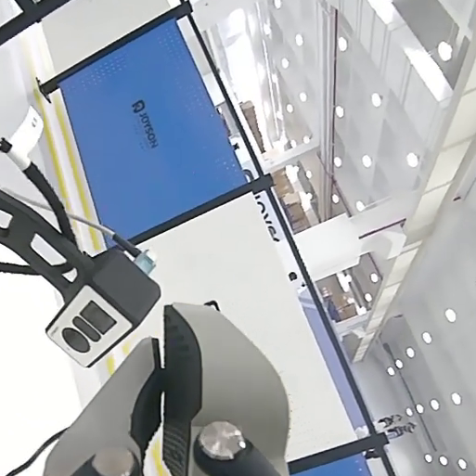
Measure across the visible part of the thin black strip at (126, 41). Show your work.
Physical size ~ 64.8 cm
Edges: (41, 90), (190, 5)
Size in the image = sqrt((190 - 41)**2 + (90 - 5)**2) = 172 px
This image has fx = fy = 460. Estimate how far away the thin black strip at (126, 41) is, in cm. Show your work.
Depth = focal length * physical size / size in the image = 460 * 64.8 / 172 = 173.3 cm
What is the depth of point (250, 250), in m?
1.49
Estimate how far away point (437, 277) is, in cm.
458.0
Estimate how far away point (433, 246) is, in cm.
434.7
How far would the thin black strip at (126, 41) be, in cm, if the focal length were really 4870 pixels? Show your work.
Depth = focal length * physical size / size in the image = 4870 * 64.8 / 172 = 1834.7 cm
